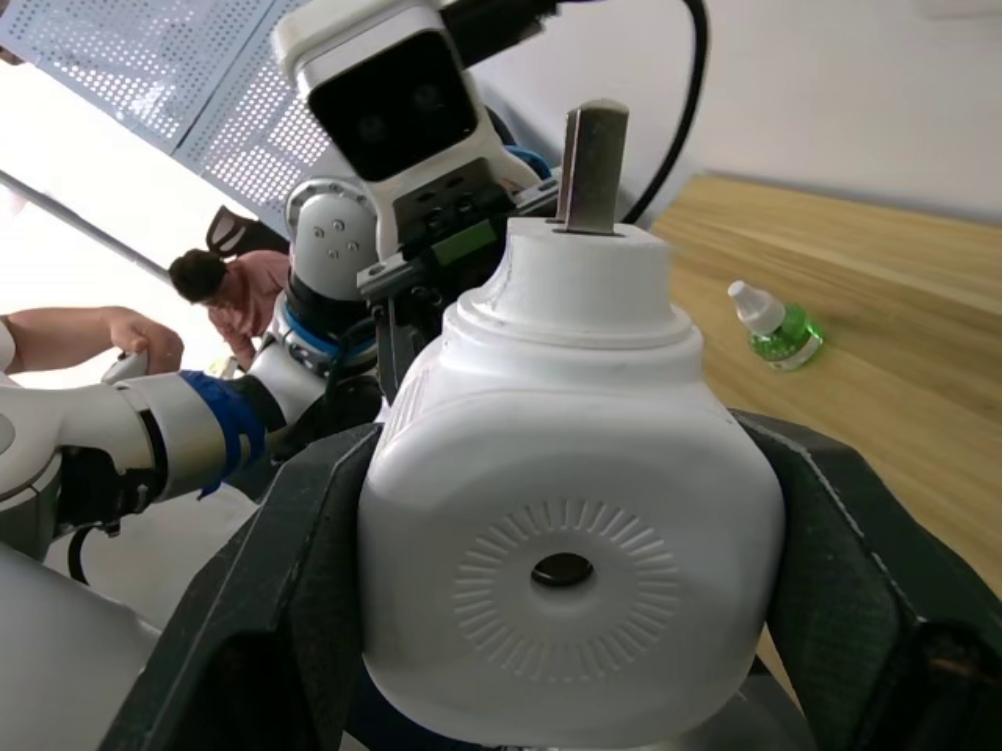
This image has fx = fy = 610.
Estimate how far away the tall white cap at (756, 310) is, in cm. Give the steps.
Physical size: about 3.6 cm
Edge pixels: (733, 299), (781, 323)
Size in the image = sqrt((781 - 733)^2 + (323 - 299)^2) = 54 px
Distance = focal length * physical size / size in the image = 610 * 3.6 / 54 = 40.7 cm
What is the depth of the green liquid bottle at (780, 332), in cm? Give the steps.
Physical size: about 7.6 cm
Edge pixels: (732, 284), (809, 361)
Size in the image = sqrt((809 - 732)^2 + (361 - 284)^2) = 109 px
Distance = focal length * physical size / size in the image = 610 * 7.6 / 109 = 42.5 cm
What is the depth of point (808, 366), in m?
0.421
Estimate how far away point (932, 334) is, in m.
0.363
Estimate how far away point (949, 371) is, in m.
0.343
